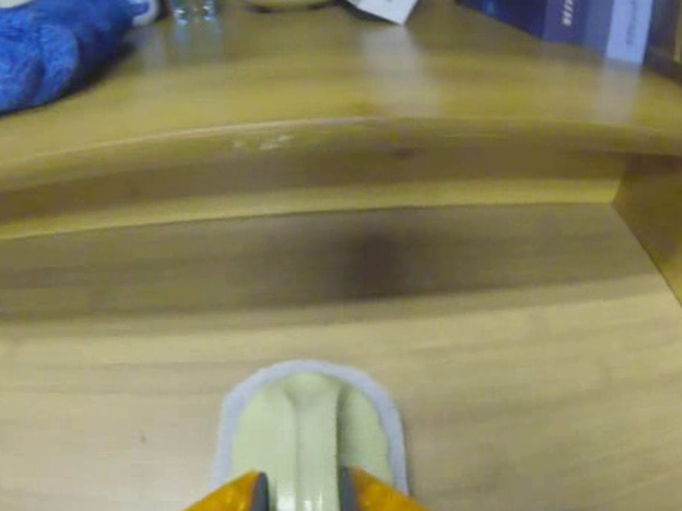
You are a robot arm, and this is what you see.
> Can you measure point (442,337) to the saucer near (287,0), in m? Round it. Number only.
0.30
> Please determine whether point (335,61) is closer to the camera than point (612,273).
yes
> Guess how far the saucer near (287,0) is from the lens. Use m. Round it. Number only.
0.32
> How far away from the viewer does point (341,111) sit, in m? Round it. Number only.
0.16
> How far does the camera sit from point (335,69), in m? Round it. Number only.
0.20
